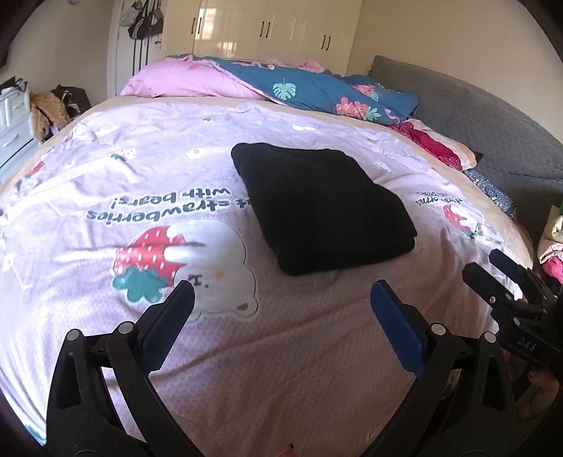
Need depth of the surface at x=161, y=329 from the camera.
(A) 0.047 m
(B) 0.106 m
(C) 0.032 m
(D) 0.071 m
Answer: D
Need to know the nearer one: the surface at x=254, y=139 or the pink strawberry-print bedspread near x=106, y=196.
(A) the pink strawberry-print bedspread near x=106, y=196
(B) the surface at x=254, y=139
Answer: A
Judging by depth only, is the strawberry near x=162, y=263 nearer to the viewer than the surface at x=138, y=287?
(A) No
(B) Yes
Answer: A
Give an estimate of the distance between the surface at x=414, y=107 and the strawberry near x=162, y=263.
(A) 1.758 m
(B) 0.434 m
(C) 0.874 m
(D) 3.536 m
Answer: A
In this image, is the surface at x=227, y=355 over 0.3 m away from the camera?
(A) No
(B) Yes
Answer: A
What is the direct line distance between the pink strawberry-print bedspread near x=106, y=196 and the surface at x=462, y=170?
(A) 0.633 m
(B) 1.376 m
Answer: B
Tell me how far into the scene the surface at x=462, y=170 sits, measured from the camera.
(A) 0.825 m
(B) 0.341 m
(C) 1.283 m
(D) 0.530 m
Answer: A
For this image, determine the depth of the surface at x=295, y=227.
(A) 0.107 m
(B) 0.203 m
Answer: B
